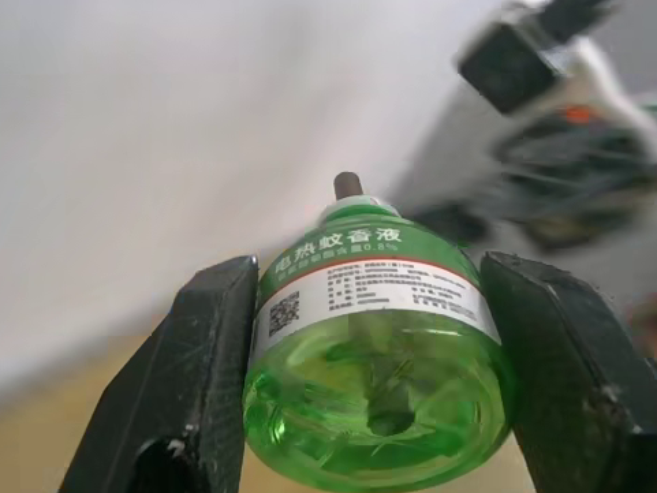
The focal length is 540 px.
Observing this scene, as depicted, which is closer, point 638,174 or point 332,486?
point 332,486

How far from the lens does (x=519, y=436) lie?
0.265 ft

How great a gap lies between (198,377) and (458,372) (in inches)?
1.38

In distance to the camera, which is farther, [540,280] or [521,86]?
[521,86]

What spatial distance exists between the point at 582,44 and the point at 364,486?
0.679 feet

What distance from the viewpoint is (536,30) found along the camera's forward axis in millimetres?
218

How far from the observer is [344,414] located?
82mm

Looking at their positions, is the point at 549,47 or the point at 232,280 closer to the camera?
the point at 232,280

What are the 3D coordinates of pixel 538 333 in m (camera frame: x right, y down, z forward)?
(0.029, 0.012, 0.074)

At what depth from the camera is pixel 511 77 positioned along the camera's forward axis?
0.237 metres

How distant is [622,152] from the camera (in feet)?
0.677

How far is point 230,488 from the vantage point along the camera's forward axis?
0.234 feet

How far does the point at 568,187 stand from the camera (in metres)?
0.194

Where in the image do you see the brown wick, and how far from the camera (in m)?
[350, 183], 0.137 m

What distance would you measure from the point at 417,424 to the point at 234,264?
0.038 meters

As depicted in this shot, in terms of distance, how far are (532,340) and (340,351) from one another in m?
0.027

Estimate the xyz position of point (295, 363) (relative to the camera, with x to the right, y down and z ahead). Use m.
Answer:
(-0.005, 0.016, 0.075)

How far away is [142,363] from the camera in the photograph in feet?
0.222
